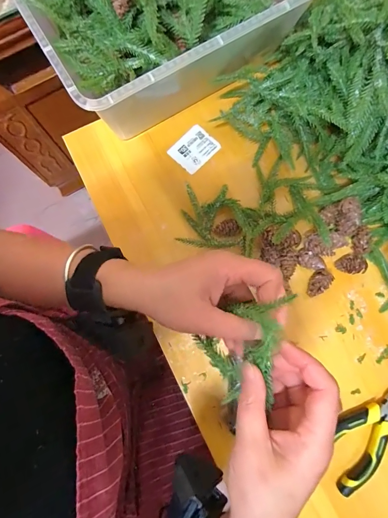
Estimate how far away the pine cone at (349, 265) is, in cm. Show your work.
Edges: (334, 264), (367, 263)
Real span ≈ 4.0 cm
Span in the image = sqrt((367 - 334)^2 + (264 - 263)^2) = 33 px
Focal length ≈ 310 px
Depth = focal length * real span / span in the image = 310 * 4.0 / 33 = 37.6 cm
